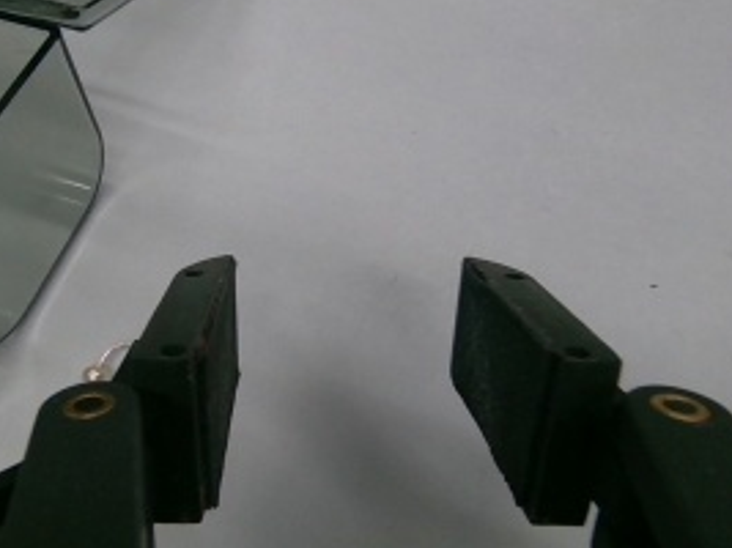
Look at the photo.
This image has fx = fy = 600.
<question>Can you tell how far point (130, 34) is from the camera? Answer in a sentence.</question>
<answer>Point (130, 34) sits 17.3 cm from the camera.</answer>
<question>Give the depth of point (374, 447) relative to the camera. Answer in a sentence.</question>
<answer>In camera coordinates, point (374, 447) has a depth of 12.6 cm.</answer>
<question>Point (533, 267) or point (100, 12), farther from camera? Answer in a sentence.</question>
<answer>Between point (533, 267) and point (100, 12), the one lying at greater depth is point (533, 267).</answer>
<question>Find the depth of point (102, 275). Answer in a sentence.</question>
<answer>Judging by eye, point (102, 275) is 13.7 cm from the camera.</answer>
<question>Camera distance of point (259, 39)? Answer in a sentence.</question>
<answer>The camera is separated from point (259, 39) by 17.7 cm.</answer>
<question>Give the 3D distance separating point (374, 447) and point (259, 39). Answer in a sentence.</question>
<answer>The vector from point (374, 447) to point (259, 39) has a length of 12.3 cm.</answer>
